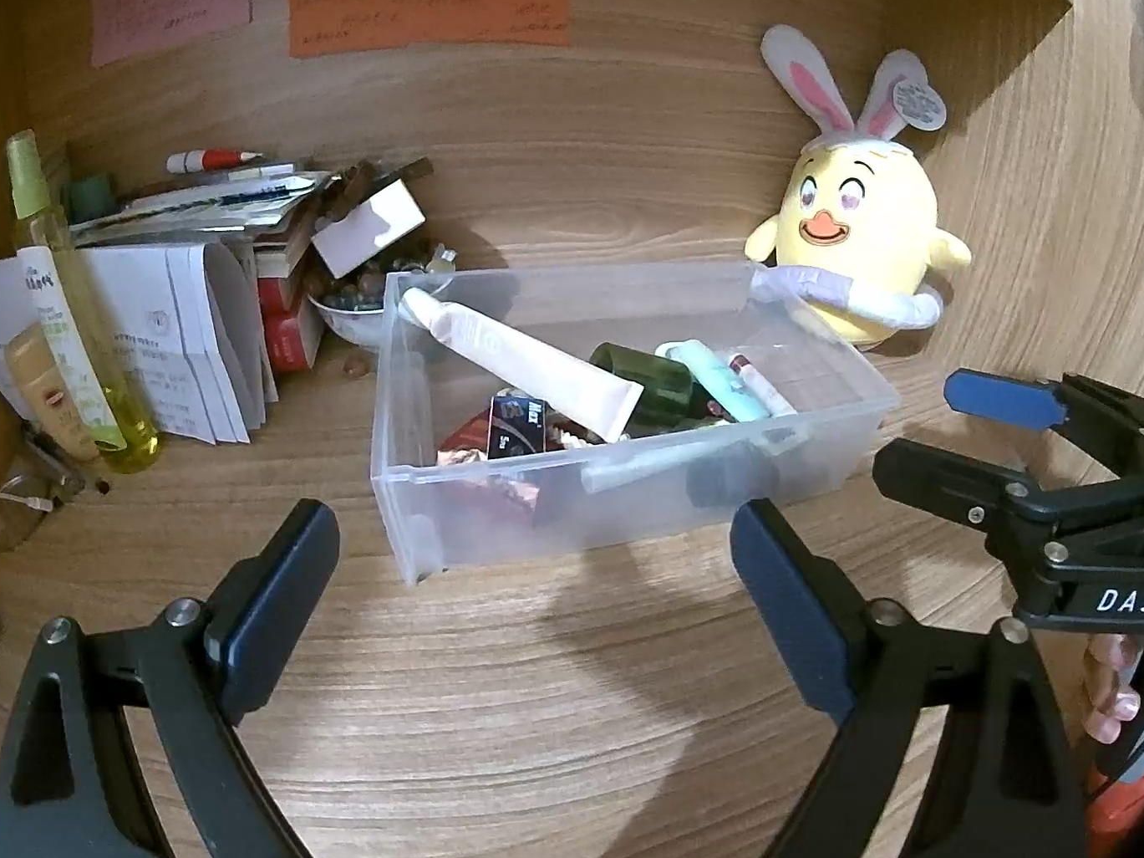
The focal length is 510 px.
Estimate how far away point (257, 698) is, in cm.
6.3
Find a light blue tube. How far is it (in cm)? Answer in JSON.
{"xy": [724, 375], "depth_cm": 28.8}
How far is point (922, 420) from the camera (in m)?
0.313
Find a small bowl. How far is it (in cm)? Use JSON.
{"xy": [357, 317], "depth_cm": 31.6}
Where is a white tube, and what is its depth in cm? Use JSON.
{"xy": [528, 359], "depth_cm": 26.9}
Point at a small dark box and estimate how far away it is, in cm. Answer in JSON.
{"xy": [516, 430], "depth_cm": 24.8}
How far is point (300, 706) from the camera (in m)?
0.162
